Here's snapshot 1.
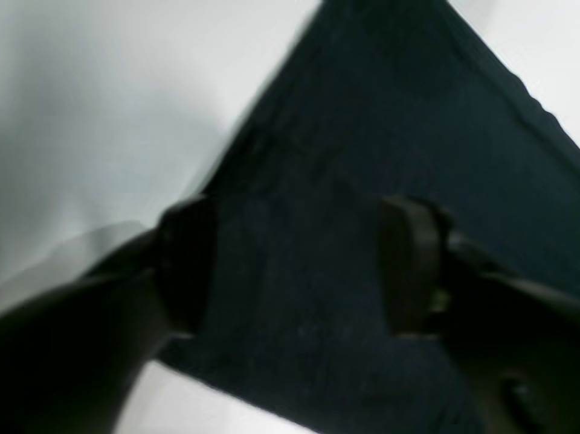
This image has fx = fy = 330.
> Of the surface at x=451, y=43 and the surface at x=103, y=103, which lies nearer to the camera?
the surface at x=103, y=103
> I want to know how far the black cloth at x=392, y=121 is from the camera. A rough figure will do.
0.23 m
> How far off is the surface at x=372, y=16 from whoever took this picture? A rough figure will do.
0.25 m
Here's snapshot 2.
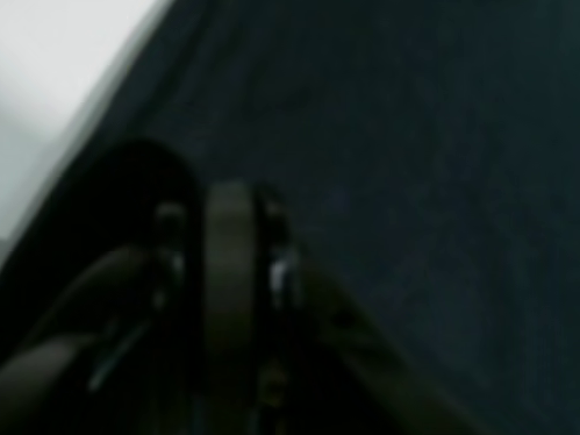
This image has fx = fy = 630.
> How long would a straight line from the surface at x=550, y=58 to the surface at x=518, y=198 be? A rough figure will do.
0.07 m
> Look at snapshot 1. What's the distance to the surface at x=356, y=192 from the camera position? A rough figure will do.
0.21 m
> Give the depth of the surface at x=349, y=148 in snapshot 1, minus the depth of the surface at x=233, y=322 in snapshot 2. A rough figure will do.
0.12 m
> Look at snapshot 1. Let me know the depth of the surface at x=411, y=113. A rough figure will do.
0.24 m
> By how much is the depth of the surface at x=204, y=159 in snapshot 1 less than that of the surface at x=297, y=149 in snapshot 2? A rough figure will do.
0.03 m
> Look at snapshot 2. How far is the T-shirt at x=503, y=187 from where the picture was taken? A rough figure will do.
0.25 m
